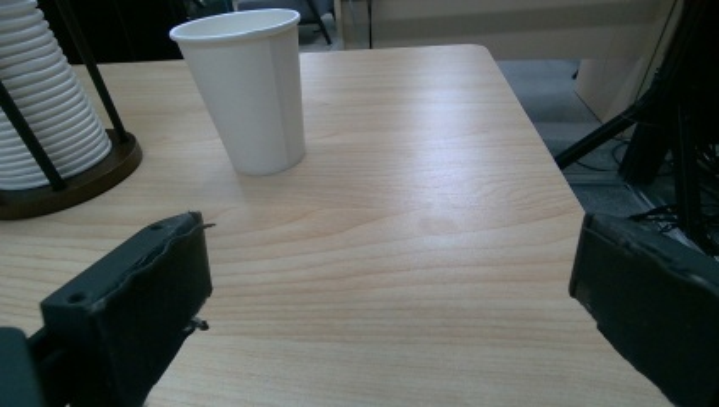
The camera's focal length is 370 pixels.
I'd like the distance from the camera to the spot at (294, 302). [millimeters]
162 mm
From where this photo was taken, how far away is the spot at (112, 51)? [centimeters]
130.9 cm
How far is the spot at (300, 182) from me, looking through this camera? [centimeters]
24.0 cm
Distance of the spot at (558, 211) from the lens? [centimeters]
19.7 cm
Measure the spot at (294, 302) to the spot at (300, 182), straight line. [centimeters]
9.8 cm
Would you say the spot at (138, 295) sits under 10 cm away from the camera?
Yes
